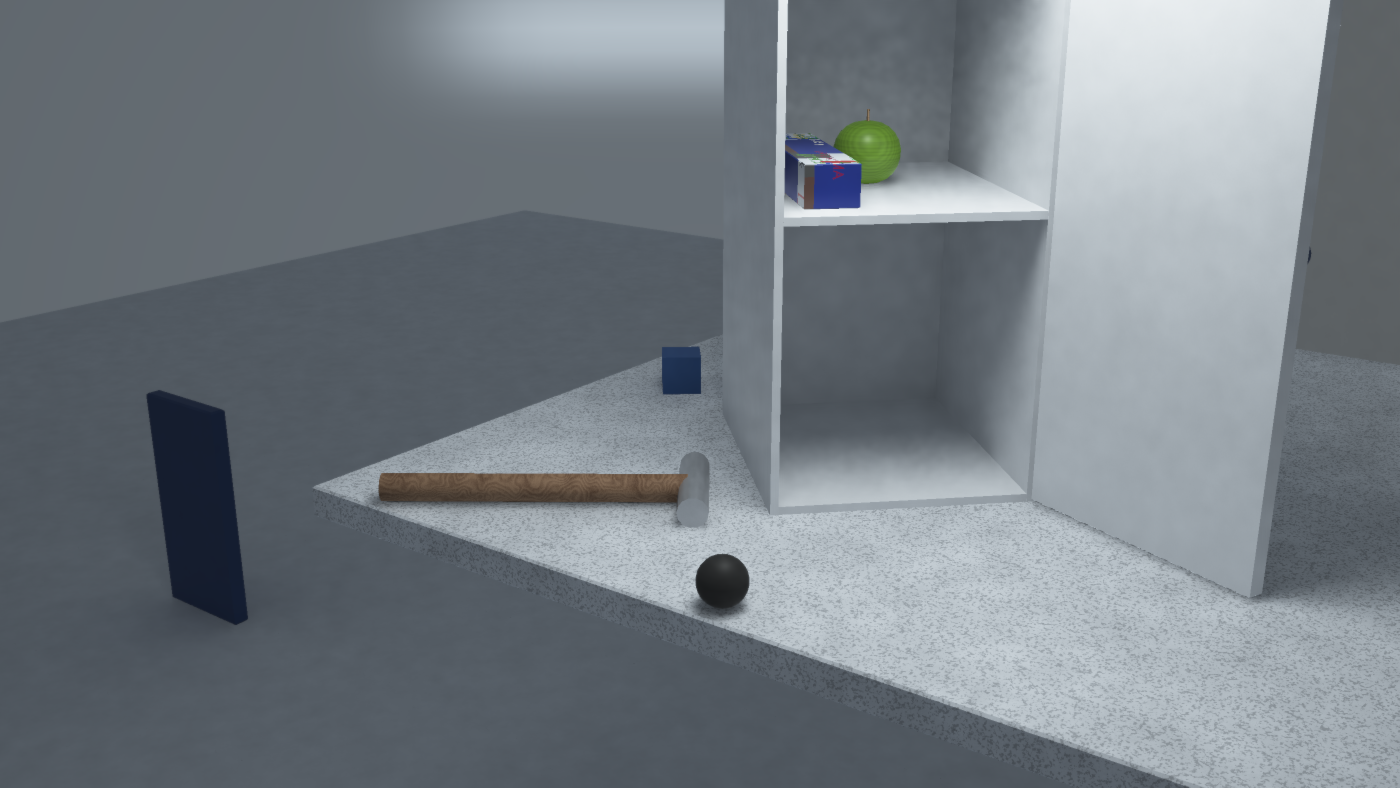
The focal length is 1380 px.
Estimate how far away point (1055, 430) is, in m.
1.166
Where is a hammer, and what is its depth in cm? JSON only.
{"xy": [562, 488], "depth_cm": 119.1}
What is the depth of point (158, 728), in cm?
256.4
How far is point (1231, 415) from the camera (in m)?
1.010
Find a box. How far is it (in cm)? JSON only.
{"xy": [820, 174], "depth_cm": 112.5}
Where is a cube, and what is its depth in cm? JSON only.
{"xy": [681, 370], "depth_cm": 148.8}
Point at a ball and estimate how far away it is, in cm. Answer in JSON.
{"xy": [722, 581], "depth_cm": 99.1}
